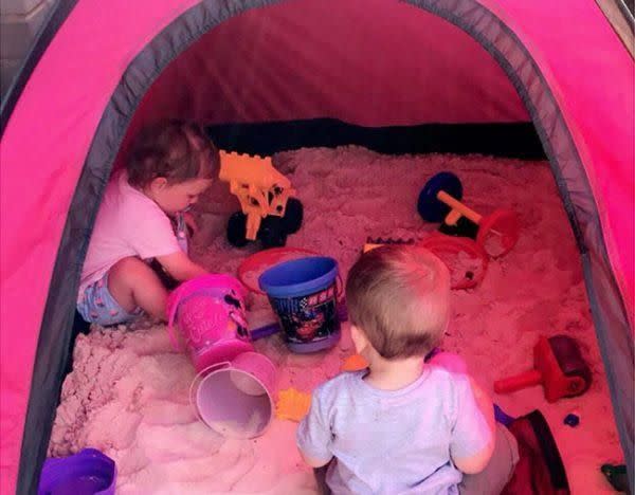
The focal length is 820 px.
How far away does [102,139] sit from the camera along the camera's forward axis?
1277mm

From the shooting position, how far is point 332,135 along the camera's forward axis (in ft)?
7.44

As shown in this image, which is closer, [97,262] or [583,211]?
[583,211]

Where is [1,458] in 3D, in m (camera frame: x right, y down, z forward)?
(-0.45, 0.30, 1.16)

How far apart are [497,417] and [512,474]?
0.41ft

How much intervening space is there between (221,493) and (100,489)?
206 millimetres

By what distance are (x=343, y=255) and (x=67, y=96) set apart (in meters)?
0.84

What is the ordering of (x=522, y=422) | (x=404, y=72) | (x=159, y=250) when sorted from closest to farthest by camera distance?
(x=522, y=422), (x=159, y=250), (x=404, y=72)

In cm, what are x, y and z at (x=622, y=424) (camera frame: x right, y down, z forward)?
(45, 26, 120)

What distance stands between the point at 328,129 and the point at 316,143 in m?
0.05

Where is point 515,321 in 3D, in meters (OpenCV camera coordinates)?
(0.41, 0.15, 1.70)

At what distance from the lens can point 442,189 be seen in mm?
2006

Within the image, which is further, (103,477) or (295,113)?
(295,113)

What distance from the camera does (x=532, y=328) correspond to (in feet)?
5.52

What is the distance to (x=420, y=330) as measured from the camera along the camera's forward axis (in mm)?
1034

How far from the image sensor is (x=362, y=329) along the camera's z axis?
41.8 inches

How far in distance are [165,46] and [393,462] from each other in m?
0.72

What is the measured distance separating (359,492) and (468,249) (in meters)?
0.80

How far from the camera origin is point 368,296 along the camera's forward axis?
40.8 inches

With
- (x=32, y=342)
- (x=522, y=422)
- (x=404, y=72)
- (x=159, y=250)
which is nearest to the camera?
(x=32, y=342)

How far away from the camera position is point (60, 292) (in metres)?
1.27

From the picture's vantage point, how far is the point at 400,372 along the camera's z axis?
108 centimetres
